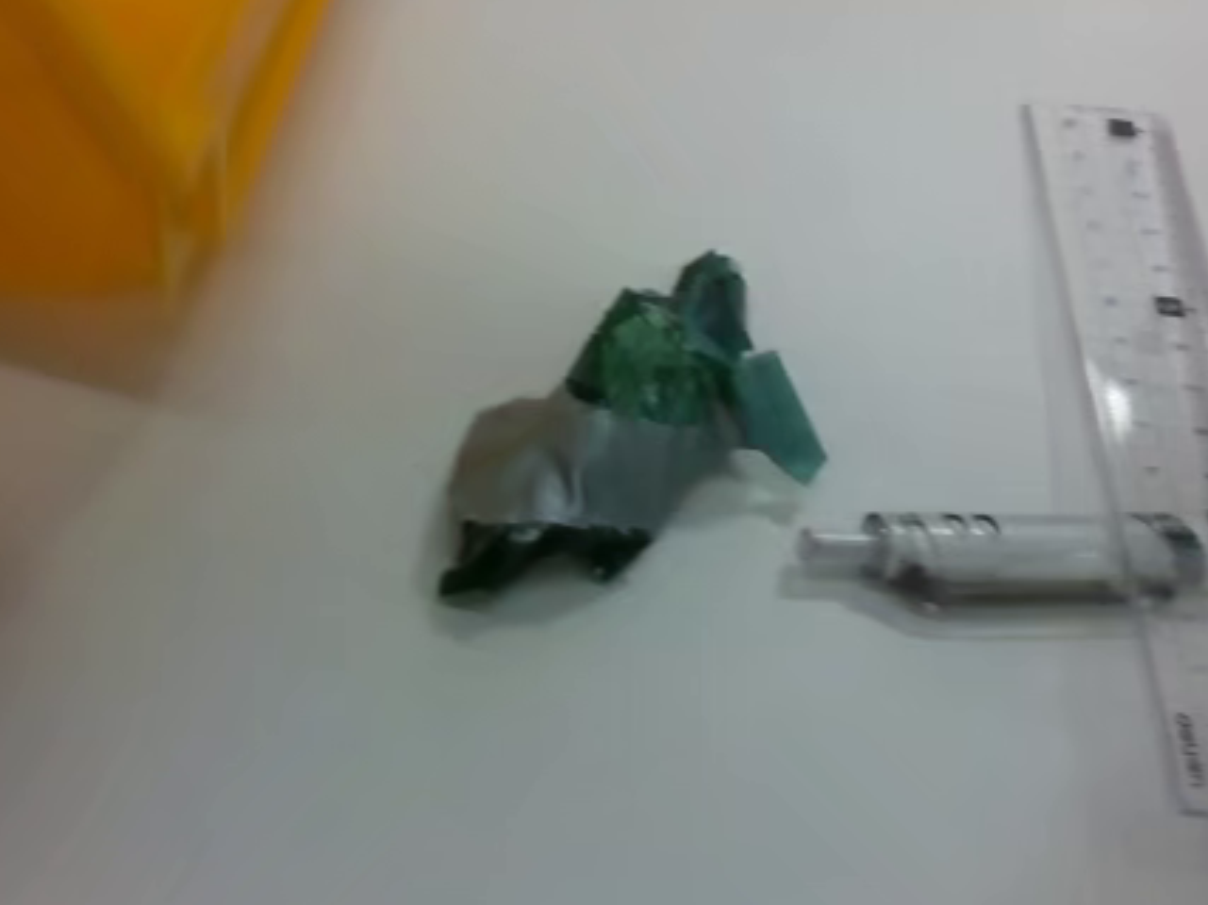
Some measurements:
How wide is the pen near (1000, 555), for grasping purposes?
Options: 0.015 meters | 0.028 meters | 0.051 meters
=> 0.015 meters
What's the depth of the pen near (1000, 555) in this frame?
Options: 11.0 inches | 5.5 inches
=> 11.0 inches
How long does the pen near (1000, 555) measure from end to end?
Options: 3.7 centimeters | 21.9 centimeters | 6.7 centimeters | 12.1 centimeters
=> 6.7 centimeters
